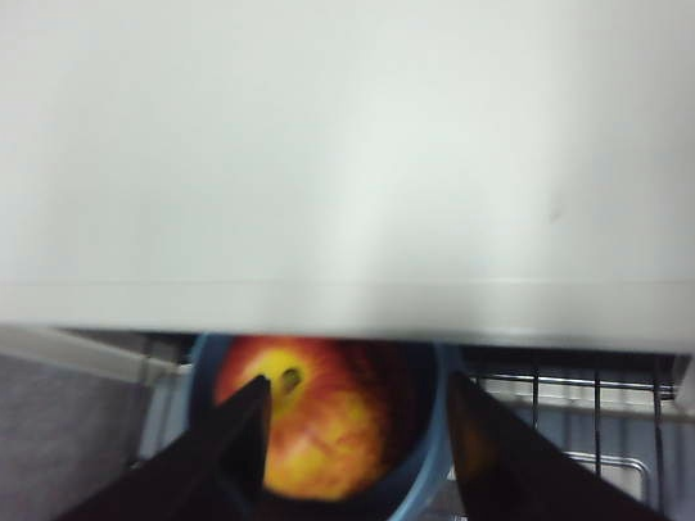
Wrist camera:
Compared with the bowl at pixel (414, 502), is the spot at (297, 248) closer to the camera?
Yes.
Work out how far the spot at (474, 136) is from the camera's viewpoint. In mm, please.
128 mm.
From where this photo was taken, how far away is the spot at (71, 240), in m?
0.174 m.
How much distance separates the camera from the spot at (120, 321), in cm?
15.7 cm.
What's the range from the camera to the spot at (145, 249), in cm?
16.0 cm.
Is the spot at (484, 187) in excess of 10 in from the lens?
No.
